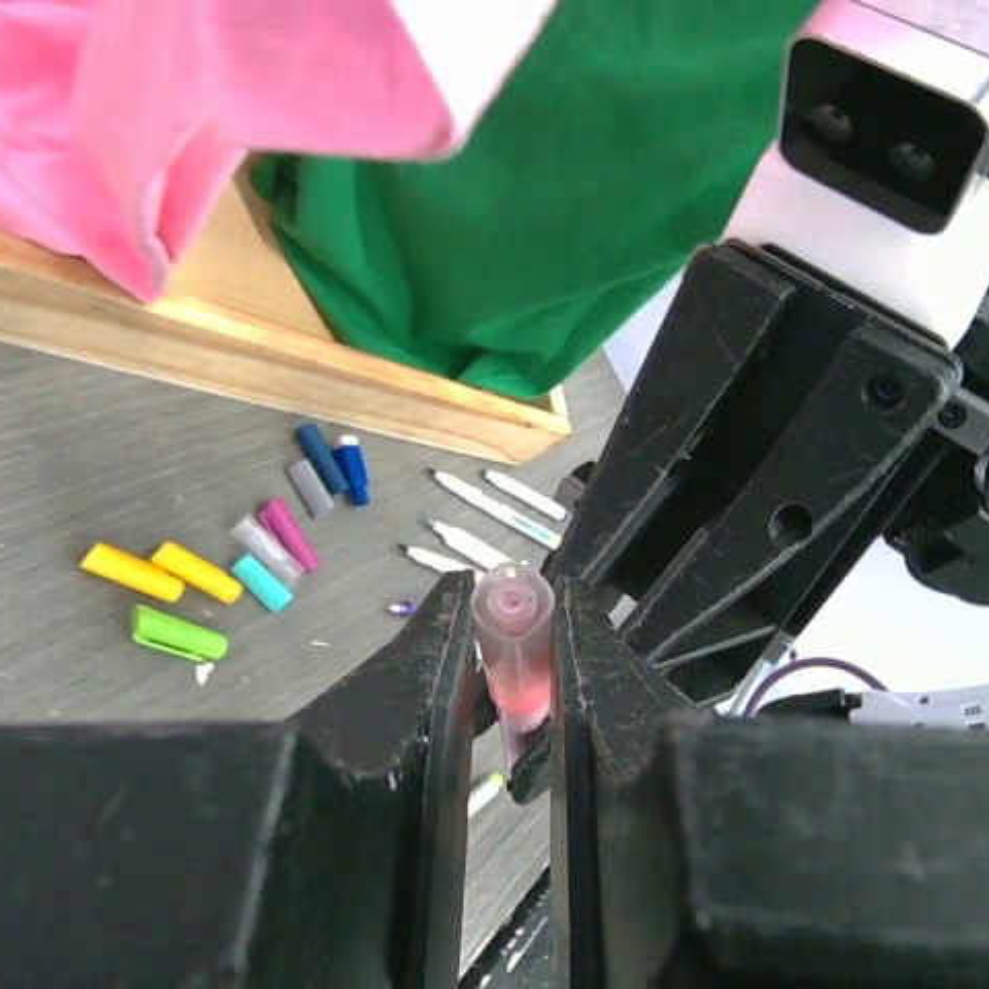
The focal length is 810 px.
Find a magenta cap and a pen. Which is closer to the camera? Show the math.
Magenta cap: at (275, 514), depth ~ 40.3 cm
Pen: at (462, 489), depth ~ 52.7 cm
Compare the depths: 40.3 < 52.7
Answer: magenta cap
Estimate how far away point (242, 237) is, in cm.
46.4
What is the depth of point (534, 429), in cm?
53.7
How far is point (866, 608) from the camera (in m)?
0.779
